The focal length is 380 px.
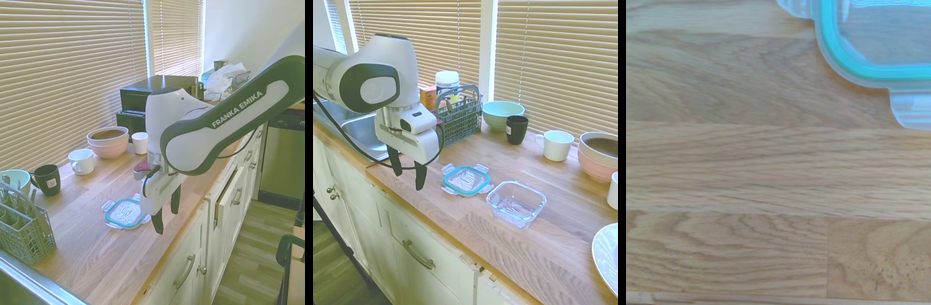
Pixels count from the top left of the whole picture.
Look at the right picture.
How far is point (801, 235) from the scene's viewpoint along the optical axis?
0.211 meters

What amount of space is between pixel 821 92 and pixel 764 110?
0.034m

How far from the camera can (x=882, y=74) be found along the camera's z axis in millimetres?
210

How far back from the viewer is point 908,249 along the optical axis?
0.209m

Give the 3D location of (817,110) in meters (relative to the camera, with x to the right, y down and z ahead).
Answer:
(0.022, -0.024, 0.215)

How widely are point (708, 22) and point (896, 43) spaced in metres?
0.107

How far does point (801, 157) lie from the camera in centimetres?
21.3

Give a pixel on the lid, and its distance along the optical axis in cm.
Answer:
(900, 44), 21.6 cm

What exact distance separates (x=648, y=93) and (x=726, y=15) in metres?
0.063

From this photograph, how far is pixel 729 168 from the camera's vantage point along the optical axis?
214mm

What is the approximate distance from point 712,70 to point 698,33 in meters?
0.023

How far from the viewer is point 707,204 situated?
213 mm

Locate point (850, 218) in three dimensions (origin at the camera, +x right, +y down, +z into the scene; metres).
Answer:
(0.040, 0.036, 0.211)

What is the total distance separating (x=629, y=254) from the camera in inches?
8.35

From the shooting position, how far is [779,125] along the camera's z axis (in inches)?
8.45
